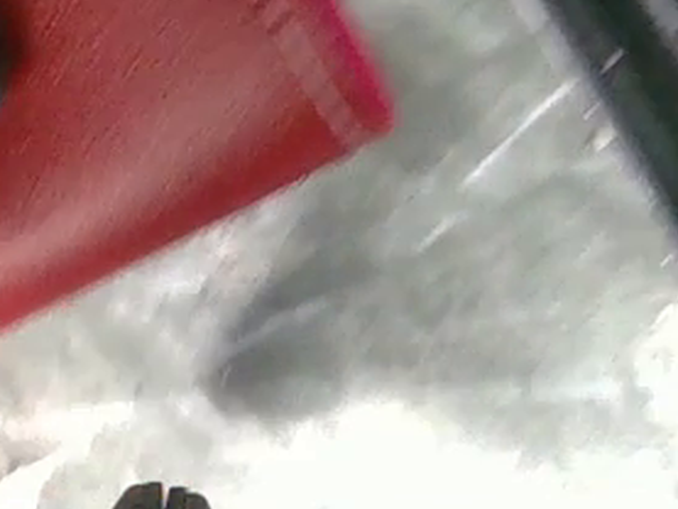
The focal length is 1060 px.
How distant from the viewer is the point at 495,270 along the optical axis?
0.15 m

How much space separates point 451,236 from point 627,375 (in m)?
0.03

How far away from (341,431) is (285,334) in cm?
1.8

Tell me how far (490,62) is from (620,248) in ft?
0.10

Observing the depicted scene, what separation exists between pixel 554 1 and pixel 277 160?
3.8cm

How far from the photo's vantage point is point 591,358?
5.83 inches

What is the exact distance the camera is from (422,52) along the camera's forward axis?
0.453ft

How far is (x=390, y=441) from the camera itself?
159 millimetres

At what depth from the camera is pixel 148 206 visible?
0.14 meters

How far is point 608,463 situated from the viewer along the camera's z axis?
15.3 cm

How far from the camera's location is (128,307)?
159 millimetres

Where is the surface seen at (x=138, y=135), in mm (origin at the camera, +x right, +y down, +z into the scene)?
(-26, -15, 137)

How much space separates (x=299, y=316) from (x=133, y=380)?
0.03m

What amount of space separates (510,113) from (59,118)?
0.06 m

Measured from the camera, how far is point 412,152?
0.468 feet

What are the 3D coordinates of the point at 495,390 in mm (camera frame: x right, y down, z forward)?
(22, 20, 152)

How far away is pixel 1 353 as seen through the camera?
6.56 inches

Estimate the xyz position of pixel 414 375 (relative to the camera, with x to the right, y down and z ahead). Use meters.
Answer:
(0.011, 0.018, 0.154)
